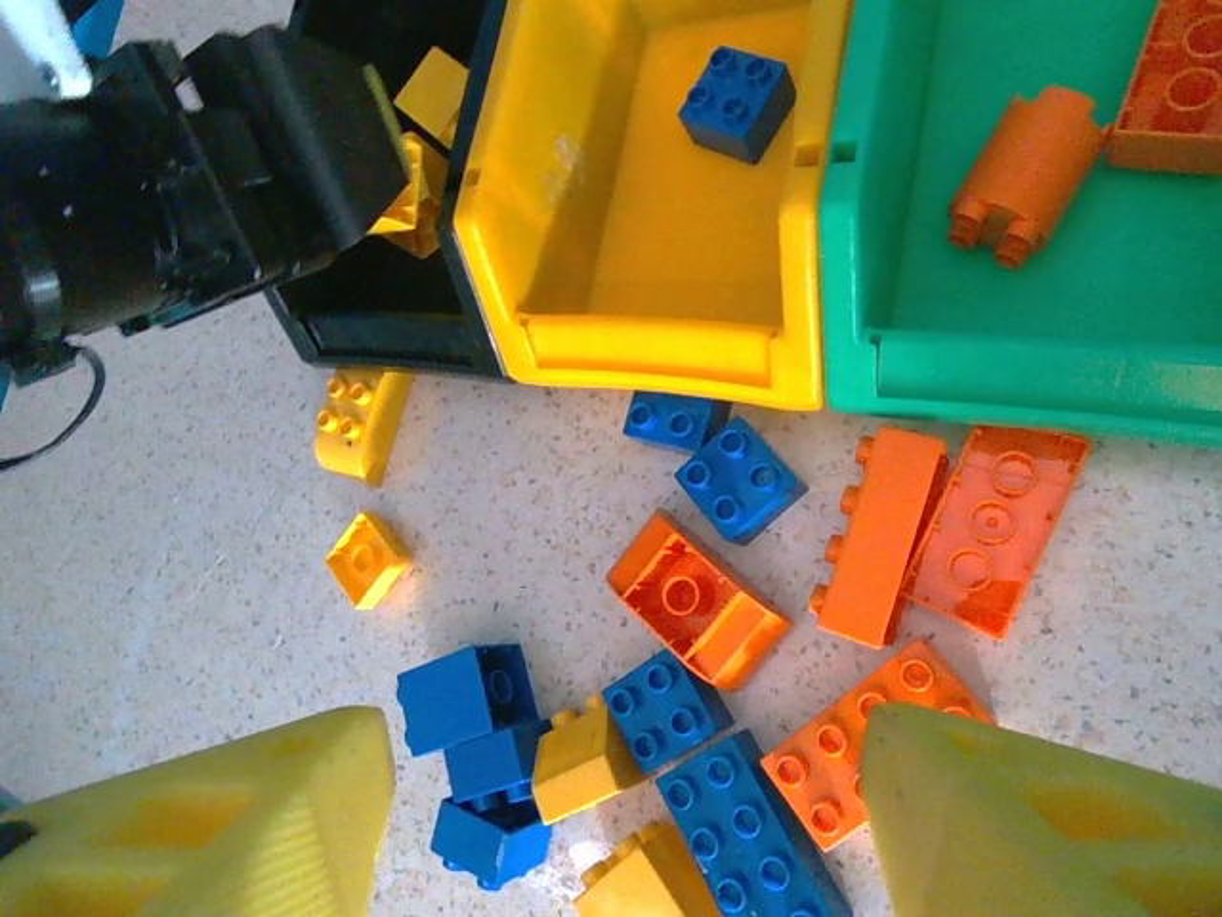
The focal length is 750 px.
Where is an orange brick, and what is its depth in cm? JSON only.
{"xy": [888, 511], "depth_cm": 21.8}
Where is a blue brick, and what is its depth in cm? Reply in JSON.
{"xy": [760, 864], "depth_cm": 22.4}
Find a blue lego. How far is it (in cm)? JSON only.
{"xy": [736, 478], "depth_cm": 25.4}
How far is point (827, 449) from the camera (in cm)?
26.1
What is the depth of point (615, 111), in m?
0.31
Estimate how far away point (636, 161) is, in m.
0.31
